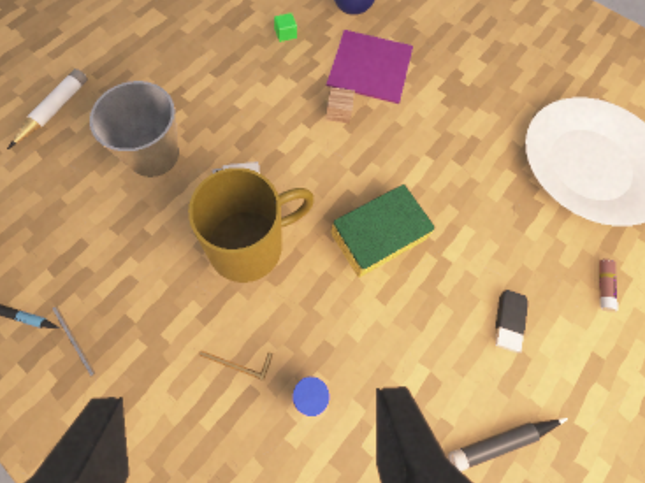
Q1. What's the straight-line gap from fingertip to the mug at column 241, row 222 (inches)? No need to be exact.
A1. 15 inches

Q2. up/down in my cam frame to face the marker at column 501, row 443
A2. down

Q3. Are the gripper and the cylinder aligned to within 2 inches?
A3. no

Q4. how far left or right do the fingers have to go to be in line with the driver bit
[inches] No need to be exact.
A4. left by 7 inches

